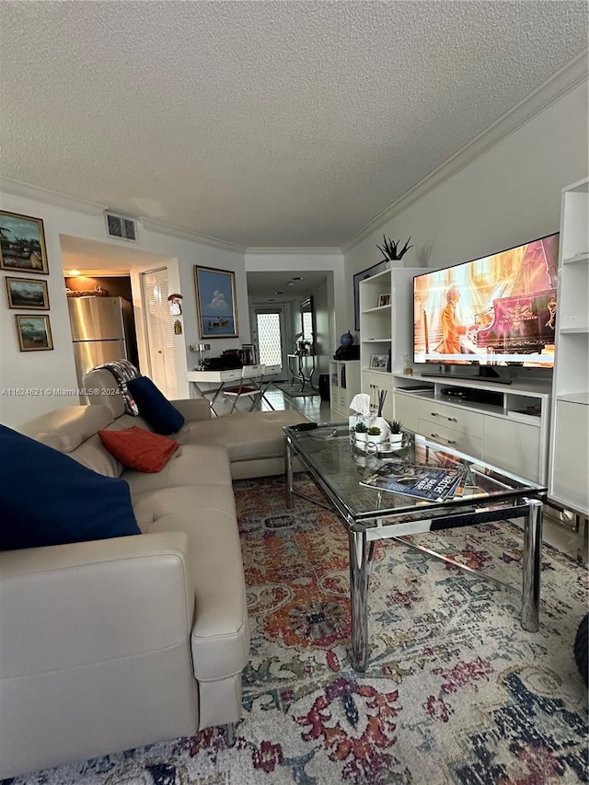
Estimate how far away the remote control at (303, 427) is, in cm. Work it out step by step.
Edge pixels: (290, 428), (317, 424)
Actual span across the view ≈ 17.5 cm
Apparent span = √((317 - 290)² + (428 - 424)²) = 27 px
Focal length ≈ 380 px
Depth = focal length × actual span / apparent span = 380 × 17.5 / 27 = 246.3 cm
